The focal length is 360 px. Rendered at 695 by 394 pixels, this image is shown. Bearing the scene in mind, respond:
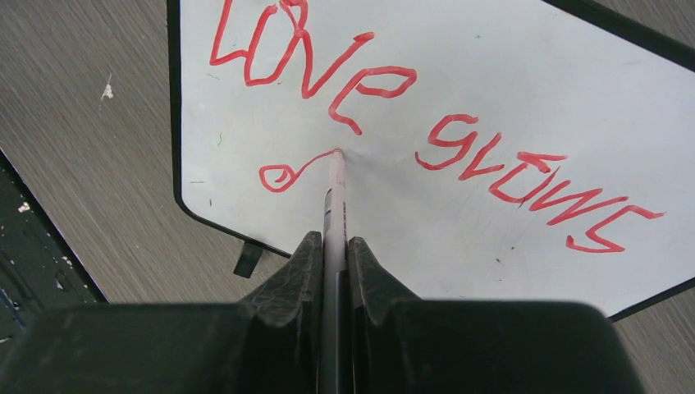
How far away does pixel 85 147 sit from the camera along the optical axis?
28.5cm

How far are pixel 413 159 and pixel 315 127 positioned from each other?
2.03 inches

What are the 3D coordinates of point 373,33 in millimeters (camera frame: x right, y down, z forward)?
(11, -67, 146)

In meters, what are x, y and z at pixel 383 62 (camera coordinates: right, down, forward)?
(0.015, -0.057, 0.152)

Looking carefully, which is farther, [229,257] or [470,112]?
[229,257]

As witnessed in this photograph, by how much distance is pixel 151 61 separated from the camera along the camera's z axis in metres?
0.286

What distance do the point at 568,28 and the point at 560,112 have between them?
1.29 inches

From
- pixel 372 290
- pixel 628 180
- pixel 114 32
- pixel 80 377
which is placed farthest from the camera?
pixel 114 32

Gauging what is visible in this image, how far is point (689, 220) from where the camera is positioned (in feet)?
0.524

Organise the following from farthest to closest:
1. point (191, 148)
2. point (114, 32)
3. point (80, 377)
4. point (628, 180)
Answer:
point (114, 32), point (191, 148), point (628, 180), point (80, 377)

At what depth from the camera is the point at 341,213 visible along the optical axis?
152 mm

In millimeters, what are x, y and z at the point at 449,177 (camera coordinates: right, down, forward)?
(51, -10, 179)

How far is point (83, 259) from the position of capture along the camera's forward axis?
285 millimetres

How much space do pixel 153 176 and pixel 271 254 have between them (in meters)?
0.116

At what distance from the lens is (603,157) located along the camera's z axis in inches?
5.97

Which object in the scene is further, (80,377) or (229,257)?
(229,257)

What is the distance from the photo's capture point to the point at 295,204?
0.225m

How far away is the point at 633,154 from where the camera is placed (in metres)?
0.148

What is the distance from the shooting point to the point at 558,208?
17.5 cm

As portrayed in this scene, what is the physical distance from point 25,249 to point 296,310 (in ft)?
1.070

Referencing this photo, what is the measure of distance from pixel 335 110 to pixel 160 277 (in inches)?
8.57

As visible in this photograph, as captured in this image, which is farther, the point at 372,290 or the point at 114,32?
the point at 114,32

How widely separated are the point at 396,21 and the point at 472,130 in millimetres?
57
